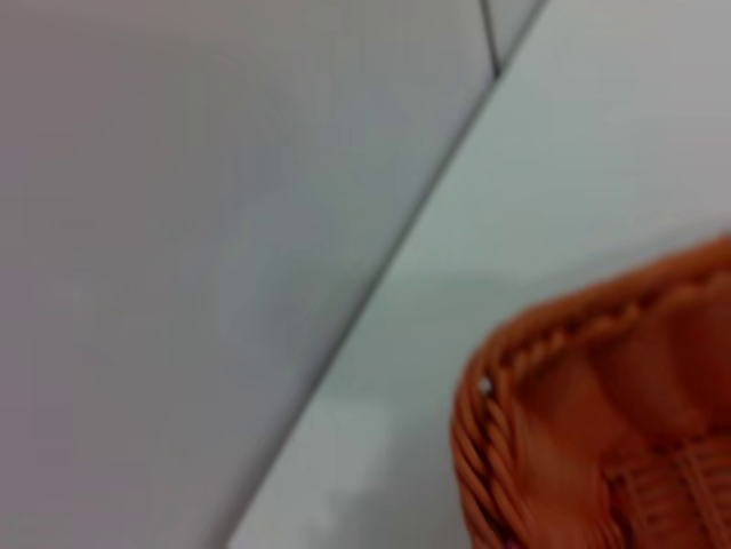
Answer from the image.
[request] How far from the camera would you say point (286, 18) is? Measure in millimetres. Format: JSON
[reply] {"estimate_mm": 186}
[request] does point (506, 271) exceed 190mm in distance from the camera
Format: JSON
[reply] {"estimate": true}
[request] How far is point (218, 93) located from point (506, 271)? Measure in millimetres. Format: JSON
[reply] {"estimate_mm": 176}
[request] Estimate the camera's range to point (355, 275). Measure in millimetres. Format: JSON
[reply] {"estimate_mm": 295}
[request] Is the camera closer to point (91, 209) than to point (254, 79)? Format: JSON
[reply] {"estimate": true}
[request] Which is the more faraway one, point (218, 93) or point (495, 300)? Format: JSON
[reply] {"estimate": "point (495, 300)"}
